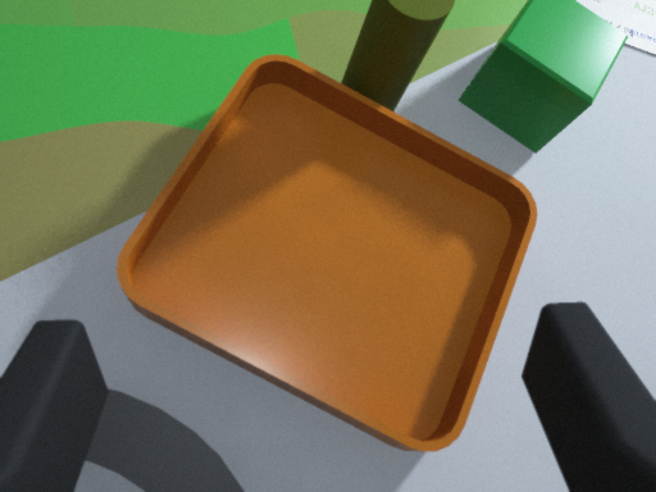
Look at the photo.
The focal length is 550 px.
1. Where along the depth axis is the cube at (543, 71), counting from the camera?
17.0 cm
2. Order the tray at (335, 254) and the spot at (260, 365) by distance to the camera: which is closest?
The spot at (260, 365)
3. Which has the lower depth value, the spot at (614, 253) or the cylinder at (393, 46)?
The cylinder at (393, 46)
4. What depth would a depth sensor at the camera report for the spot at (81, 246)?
15.7 cm
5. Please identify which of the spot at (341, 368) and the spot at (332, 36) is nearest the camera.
The spot at (341, 368)
